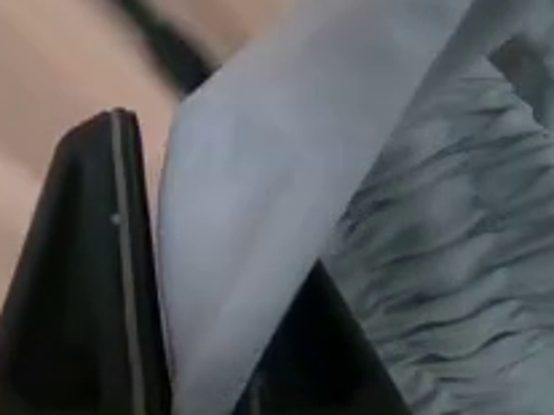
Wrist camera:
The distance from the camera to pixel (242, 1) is 33 inches.
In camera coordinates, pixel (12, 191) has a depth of 37 inches.
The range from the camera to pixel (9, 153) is 36 inches.
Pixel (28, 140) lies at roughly 35 inches from the camera.
